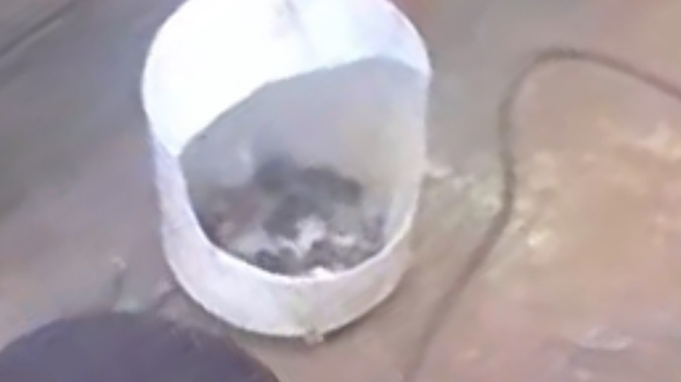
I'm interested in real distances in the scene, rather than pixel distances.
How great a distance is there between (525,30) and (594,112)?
0.086m

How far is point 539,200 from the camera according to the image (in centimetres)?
103.8

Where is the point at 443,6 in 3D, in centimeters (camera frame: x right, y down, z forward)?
(7.4, -13.1, 111.3)

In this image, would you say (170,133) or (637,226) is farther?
(637,226)

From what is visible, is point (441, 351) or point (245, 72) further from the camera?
point (441, 351)

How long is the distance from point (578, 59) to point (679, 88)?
74mm

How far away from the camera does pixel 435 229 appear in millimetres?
1026

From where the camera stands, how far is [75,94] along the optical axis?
1024 millimetres

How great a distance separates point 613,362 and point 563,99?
8.27 inches

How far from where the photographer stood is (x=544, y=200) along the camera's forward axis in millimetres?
1037

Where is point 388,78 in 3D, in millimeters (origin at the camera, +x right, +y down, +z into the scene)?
(27, -64, 888)

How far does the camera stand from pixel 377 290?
37.92 inches

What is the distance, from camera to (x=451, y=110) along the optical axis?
1.135 metres

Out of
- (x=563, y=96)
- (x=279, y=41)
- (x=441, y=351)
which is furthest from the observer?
(x=563, y=96)

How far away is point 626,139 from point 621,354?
0.170 m

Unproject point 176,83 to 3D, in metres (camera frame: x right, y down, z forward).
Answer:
(-0.087, -0.057, 0.828)

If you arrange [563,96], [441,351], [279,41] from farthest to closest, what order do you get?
[563,96]
[441,351]
[279,41]

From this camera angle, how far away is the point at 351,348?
38.40 inches

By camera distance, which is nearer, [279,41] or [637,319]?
[279,41]

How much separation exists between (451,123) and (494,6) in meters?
0.089

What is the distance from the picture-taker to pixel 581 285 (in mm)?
1002

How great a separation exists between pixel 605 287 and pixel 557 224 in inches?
2.21

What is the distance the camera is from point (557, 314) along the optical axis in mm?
992
